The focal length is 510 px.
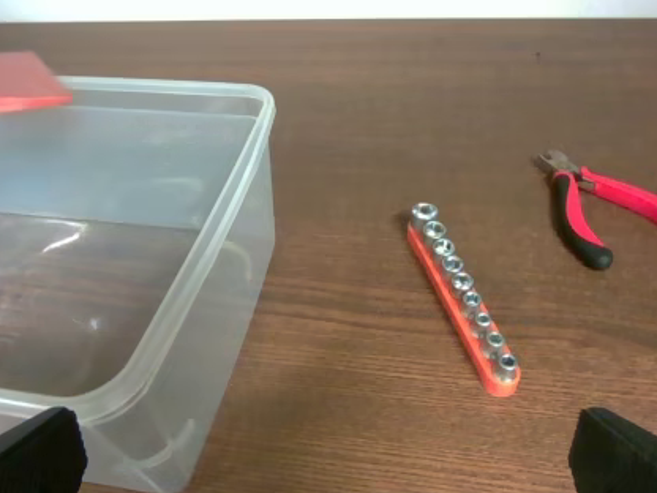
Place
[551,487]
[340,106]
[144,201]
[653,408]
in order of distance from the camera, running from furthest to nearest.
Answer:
[340,106], [144,201], [653,408], [551,487]

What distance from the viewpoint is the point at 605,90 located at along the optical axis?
438 millimetres

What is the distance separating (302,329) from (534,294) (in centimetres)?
13.0

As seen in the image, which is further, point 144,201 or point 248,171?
point 144,201

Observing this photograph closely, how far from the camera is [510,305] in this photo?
0.282m

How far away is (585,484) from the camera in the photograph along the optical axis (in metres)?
0.090

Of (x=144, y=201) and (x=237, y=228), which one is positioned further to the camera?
(x=144, y=201)

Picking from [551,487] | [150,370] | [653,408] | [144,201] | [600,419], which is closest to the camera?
[600,419]

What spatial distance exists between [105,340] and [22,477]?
217mm

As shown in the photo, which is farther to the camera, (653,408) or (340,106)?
(340,106)

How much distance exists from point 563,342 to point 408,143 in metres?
0.195

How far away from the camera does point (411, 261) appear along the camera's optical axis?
1.015 feet

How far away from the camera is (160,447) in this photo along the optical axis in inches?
7.53

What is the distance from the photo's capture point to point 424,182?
1.188 ft

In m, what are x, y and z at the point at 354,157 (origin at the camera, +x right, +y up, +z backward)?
(0.020, 0.067, -0.389)

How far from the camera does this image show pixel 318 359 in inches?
10.42

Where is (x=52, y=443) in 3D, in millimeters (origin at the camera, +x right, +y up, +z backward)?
(-46, -33, -85)

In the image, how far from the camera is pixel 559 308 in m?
0.279

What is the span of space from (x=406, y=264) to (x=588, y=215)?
0.125 meters

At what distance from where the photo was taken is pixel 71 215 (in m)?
0.354

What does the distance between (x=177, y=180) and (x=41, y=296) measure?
0.350 ft

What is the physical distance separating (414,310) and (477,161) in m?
0.148

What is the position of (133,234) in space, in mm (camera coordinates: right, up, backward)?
(-130, 8, -340)
